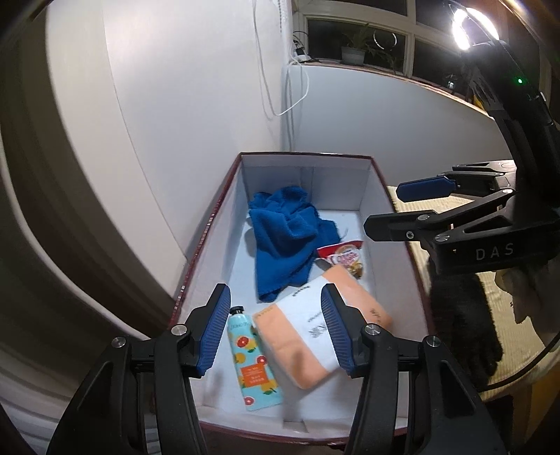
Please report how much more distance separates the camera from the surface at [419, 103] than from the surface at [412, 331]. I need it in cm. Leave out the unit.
35.2
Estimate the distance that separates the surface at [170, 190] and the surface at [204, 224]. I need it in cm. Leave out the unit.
6.4
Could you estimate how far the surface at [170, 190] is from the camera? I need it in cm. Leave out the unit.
14.6
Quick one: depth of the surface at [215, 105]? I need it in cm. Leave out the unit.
19.0
